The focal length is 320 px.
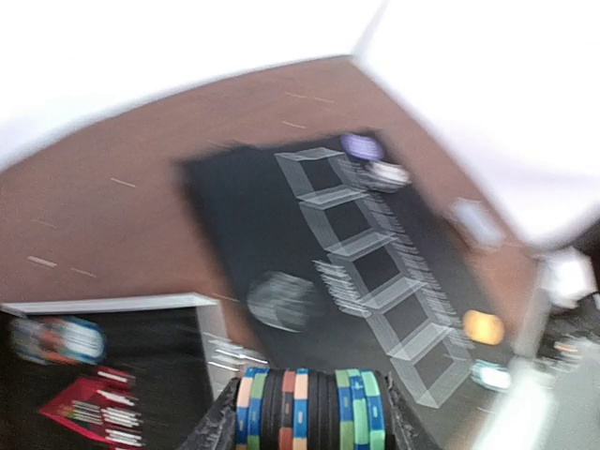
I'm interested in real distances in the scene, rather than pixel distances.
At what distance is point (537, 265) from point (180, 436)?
30.10 inches

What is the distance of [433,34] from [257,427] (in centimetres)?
78.0

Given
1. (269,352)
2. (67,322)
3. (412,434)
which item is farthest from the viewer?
(269,352)

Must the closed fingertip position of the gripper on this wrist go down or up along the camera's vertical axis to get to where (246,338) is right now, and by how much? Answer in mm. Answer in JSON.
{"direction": "down", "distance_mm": 56}

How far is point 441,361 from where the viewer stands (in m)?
0.383

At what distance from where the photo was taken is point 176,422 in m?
0.240

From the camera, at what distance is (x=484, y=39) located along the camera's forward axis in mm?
513

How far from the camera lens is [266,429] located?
69mm

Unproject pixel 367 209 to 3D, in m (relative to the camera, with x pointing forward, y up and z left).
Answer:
(0.460, 0.035, -0.086)

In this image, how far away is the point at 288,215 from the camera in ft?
1.311

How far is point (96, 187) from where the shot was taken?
12.58 inches

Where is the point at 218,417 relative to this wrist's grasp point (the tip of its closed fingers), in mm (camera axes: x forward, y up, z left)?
(-24, 5, 24)

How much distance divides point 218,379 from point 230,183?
9.25 inches

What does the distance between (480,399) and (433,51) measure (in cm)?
70.5

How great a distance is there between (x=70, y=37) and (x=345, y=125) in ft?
1.519

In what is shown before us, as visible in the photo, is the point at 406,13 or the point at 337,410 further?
the point at 406,13

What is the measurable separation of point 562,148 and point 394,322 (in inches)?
20.66

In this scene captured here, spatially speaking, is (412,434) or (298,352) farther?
(298,352)

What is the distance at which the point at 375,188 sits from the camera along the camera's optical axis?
0.487m

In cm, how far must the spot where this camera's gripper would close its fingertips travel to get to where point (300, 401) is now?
2.2

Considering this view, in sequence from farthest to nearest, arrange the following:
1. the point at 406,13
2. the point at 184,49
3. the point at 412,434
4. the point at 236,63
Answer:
the point at 406,13 → the point at 236,63 → the point at 184,49 → the point at 412,434

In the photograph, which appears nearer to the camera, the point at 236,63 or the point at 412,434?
the point at 412,434

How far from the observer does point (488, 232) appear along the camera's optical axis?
0.520m

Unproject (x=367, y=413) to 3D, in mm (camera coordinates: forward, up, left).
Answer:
(71, -47, -15)

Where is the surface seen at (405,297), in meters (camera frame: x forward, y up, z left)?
(0.413, -0.088, -0.132)

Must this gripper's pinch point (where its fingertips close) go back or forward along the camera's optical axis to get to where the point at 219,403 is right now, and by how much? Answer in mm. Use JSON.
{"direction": "back", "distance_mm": 18}

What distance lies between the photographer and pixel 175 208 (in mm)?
349
